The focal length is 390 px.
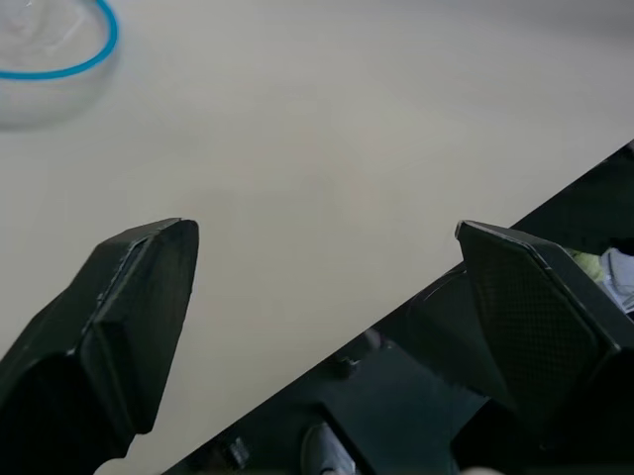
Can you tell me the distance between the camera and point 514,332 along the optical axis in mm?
74

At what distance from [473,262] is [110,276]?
0.248 feet

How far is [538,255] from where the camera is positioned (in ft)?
0.23

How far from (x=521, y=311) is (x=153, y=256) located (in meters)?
0.07

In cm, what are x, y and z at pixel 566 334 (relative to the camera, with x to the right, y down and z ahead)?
(4.0, 1.6, 6.1)

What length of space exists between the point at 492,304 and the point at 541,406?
0.02m

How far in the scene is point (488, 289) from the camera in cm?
8.4

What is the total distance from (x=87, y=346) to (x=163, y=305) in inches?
0.82

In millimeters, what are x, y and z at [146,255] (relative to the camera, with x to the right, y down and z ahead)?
(-30, 3, 69)

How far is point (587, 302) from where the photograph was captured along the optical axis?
0.199 ft

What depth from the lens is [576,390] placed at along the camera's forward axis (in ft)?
0.20

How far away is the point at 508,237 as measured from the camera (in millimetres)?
78

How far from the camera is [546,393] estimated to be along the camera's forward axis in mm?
66

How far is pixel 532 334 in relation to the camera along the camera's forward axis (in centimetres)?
6.8

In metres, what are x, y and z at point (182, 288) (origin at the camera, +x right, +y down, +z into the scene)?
(-0.031, 0.012, 0.091)

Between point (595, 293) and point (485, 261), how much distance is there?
2.4cm

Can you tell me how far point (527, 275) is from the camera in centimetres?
7.1
